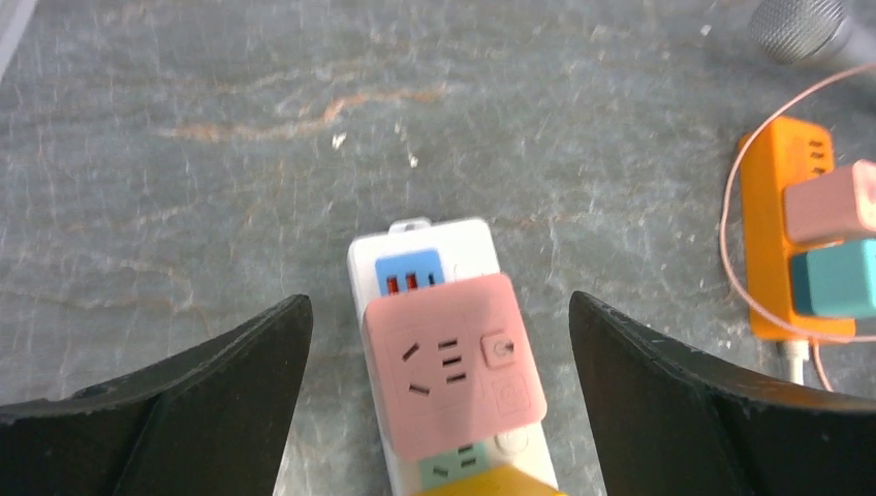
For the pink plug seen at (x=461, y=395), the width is 5.9 cm.
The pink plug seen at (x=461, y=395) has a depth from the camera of 16.2 cm.
